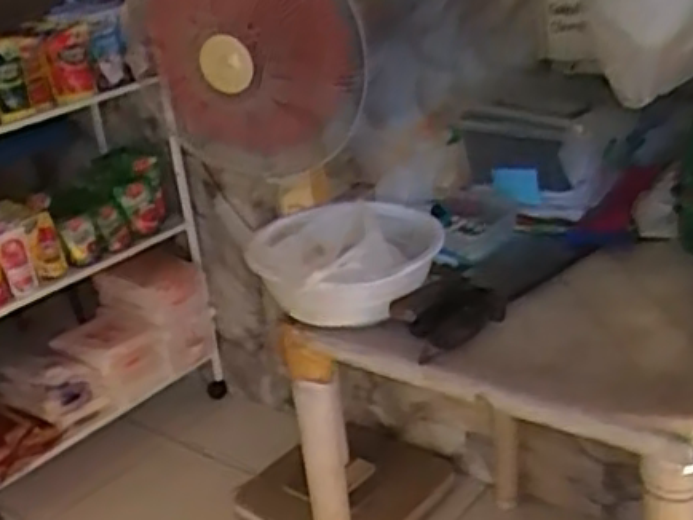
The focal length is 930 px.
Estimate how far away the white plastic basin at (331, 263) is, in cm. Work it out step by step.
Edge pixels: (243, 254), (437, 254)
True size: about 26.6 cm
Size in the image = 437 - 243 = 194 px
Distance = focal length * true size / size in the image = 930 * 26.6 / 194 = 127.5 cm
